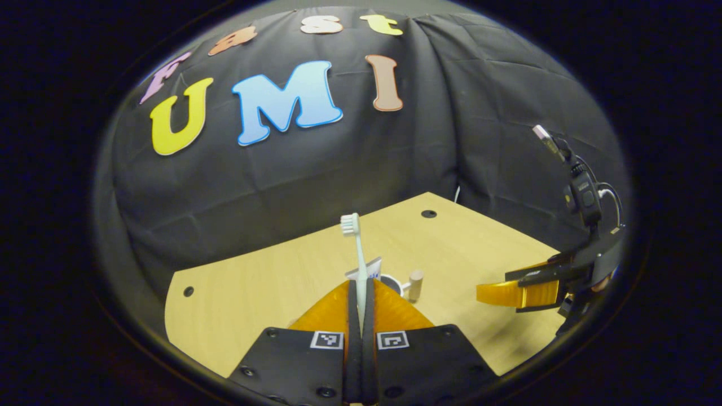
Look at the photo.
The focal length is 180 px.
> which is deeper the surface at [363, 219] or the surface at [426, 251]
surface at [363, 219]
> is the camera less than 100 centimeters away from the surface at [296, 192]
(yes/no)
yes
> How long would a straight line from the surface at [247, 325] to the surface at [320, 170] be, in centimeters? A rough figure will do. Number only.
64
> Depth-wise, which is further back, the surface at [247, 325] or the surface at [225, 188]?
surface at [225, 188]
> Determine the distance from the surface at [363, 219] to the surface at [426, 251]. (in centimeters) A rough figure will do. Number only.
27
